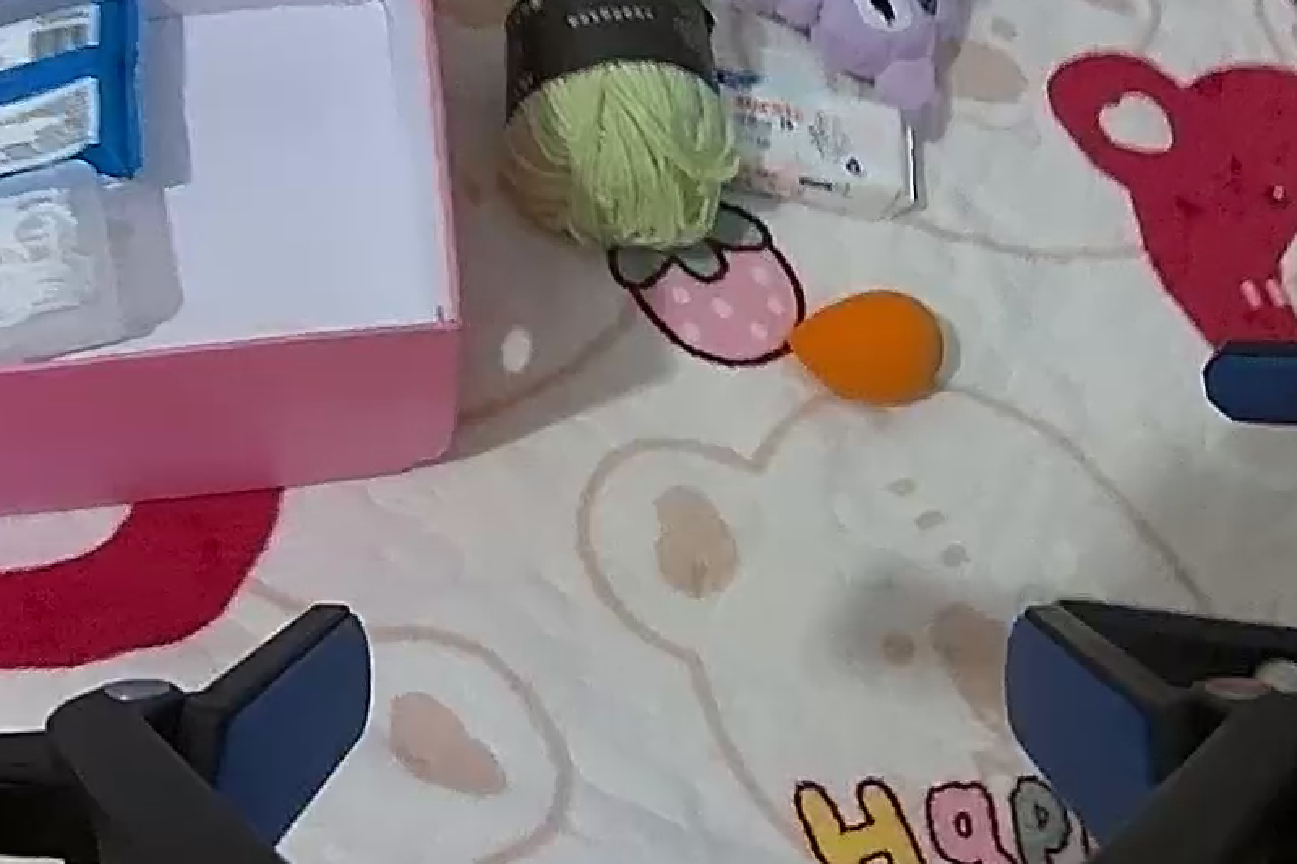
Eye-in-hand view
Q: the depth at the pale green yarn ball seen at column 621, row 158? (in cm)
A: 39.1
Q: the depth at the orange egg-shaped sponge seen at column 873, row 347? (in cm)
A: 41.1
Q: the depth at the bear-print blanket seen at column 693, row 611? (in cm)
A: 38.4
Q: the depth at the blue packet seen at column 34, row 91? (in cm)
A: 39.3
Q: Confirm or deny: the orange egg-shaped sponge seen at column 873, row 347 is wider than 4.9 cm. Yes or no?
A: no
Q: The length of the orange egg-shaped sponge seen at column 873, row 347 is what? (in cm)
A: 5.4
